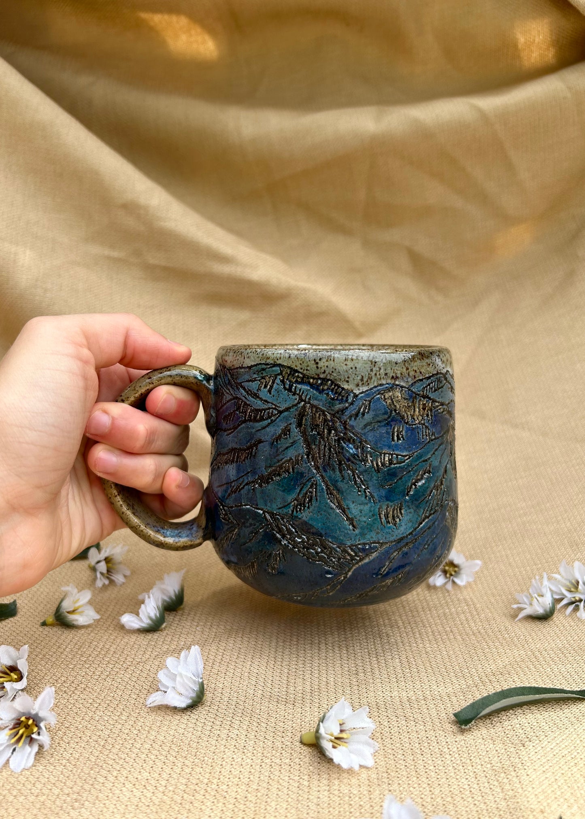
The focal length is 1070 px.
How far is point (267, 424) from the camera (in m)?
0.36
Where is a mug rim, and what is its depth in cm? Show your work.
Pixel: (336, 347)
Edge pixels: (220, 347), (449, 349)
Size in the image = √((449 − 220)² + (349 − 347)²) = 229 px
True size ≈ 7.7 cm
Distance = focal length × true size ÷ size in the image = 1070 × 7.7 ÷ 229 = 36.0 cm
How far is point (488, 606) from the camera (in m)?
0.43
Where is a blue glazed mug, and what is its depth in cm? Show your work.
Pixel: (317, 469)
Edge pixels: (103, 481), (455, 469)
Size in the image = √((455 − 103)² + (481 − 469)²) = 352 px
True size ≈ 11.8 cm
Distance = focal length × true size ÷ size in the image = 1070 × 11.8 ÷ 352 = 35.9 cm
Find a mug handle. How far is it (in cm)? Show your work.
Pixel: (131, 496)
Edge pixels: (154, 545), (175, 365)
Size in the image = √((175 − 154)² + (545 − 365)²) = 181 px
True size ≈ 6.6 cm
Distance = focal length × true size ÷ size in the image = 1070 × 6.6 ÷ 181 = 39.0 cm
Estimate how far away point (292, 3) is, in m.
0.52
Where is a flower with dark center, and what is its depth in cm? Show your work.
Pixel: (456, 571)
Edge pixels: (428, 582), (480, 560)
Size in the image = √((480 − 428)² + (582 − 560)²) = 56 px
True size ≈ 2.3 cm
Distance = focal length × true size ÷ size in the image = 1070 × 2.3 ÷ 56 = 43.9 cm
